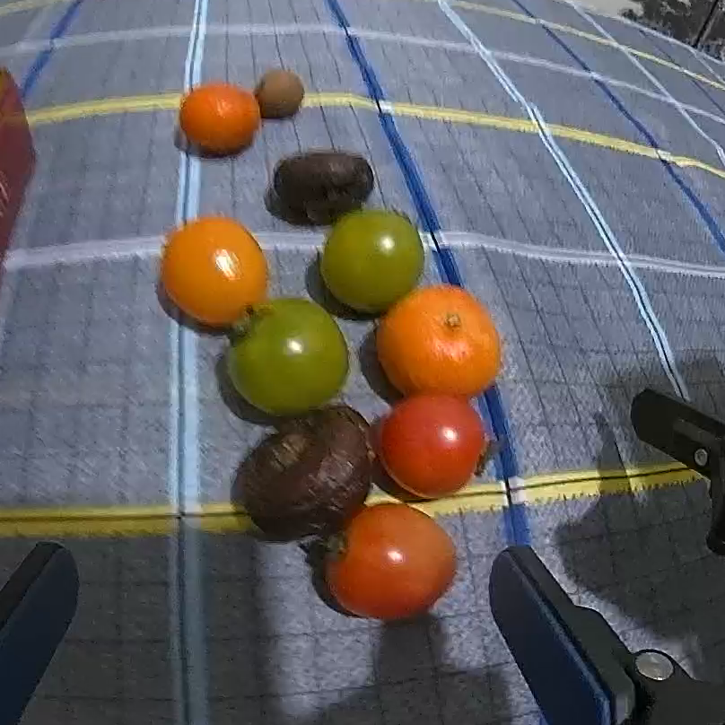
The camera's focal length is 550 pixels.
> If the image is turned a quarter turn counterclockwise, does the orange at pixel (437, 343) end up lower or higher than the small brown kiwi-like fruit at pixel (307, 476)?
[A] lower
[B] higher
[B]
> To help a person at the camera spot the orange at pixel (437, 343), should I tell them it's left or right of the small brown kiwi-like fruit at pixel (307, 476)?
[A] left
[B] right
[B]
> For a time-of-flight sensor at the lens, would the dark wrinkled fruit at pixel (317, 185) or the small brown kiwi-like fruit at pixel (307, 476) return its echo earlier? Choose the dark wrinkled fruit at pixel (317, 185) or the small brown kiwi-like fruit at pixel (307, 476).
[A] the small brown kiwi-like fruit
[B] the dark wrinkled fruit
[A]
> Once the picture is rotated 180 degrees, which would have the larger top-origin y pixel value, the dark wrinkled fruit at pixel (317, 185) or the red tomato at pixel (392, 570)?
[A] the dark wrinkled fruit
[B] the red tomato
[A]
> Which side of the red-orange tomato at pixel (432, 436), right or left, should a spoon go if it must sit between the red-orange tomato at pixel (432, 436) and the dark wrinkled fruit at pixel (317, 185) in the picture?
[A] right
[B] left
[B]
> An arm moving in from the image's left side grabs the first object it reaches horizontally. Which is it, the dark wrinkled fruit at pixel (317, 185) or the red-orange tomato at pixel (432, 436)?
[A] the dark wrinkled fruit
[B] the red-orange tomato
[A]
